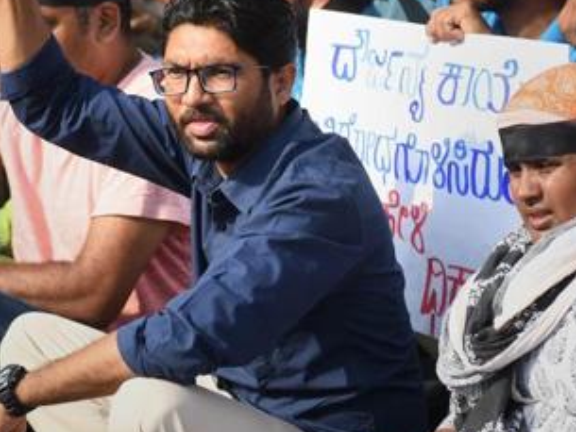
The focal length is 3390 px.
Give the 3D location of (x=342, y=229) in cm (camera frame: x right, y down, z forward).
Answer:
(12, 3, 746)

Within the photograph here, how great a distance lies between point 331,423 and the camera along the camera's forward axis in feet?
25.2

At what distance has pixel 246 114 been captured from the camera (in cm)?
776

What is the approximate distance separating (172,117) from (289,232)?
2.60 feet

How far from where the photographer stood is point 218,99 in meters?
7.77

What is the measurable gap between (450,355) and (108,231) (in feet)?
6.45

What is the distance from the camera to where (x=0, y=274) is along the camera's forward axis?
9.17 metres

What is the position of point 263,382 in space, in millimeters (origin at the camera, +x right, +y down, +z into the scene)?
(-56, 380, 7754)

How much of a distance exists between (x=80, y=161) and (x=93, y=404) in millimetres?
1547

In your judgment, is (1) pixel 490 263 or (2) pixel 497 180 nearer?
(1) pixel 490 263

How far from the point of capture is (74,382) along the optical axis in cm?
744

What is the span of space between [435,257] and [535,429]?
6.92ft

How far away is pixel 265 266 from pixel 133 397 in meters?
0.41

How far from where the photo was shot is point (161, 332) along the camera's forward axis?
7.25 metres

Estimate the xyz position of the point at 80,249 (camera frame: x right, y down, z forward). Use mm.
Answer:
(-567, 93, 9233)

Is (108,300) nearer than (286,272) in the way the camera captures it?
No

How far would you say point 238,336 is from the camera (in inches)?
285

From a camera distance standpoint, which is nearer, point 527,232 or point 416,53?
point 527,232

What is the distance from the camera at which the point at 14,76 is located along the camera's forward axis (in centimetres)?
830

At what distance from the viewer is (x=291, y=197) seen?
749 cm

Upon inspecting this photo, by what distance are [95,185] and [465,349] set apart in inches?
103
